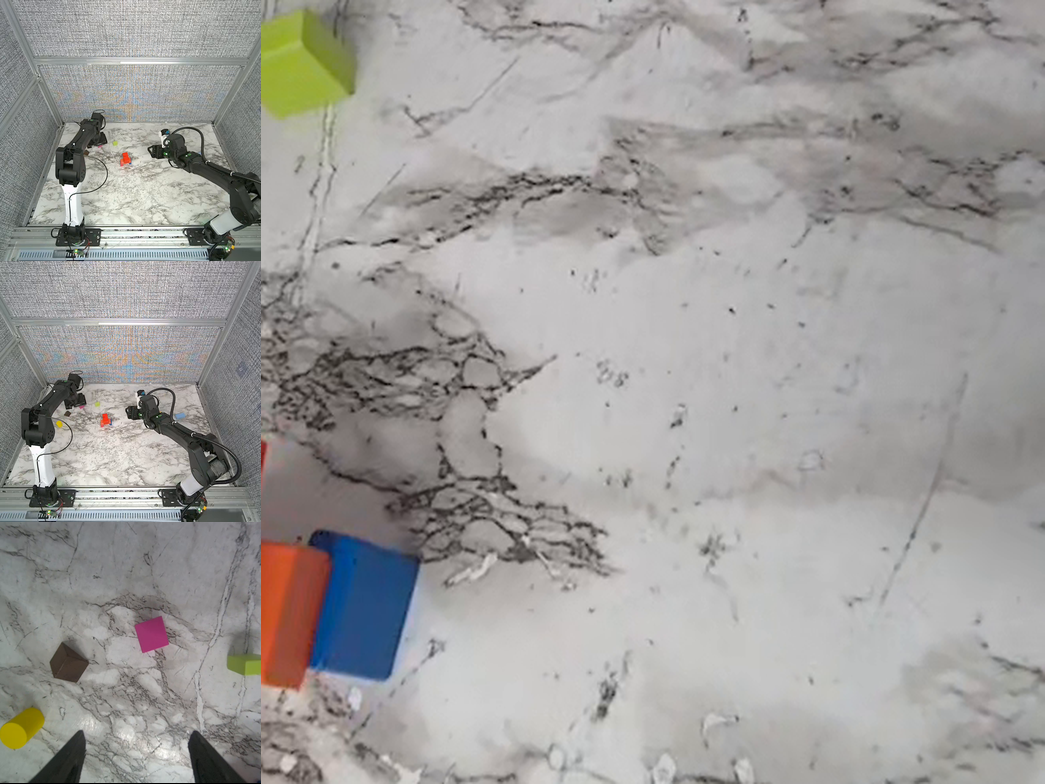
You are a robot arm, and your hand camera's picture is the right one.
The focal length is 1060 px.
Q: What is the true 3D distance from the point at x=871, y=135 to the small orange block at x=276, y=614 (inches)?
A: 7.3 inches
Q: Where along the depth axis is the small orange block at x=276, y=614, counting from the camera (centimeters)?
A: 24.4 centimeters
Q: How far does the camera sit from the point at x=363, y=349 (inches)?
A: 12.4 inches
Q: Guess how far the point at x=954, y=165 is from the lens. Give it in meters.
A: 0.270 meters
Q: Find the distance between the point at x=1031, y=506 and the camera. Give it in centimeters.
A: 24.2 centimeters
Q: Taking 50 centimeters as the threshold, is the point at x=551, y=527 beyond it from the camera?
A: no
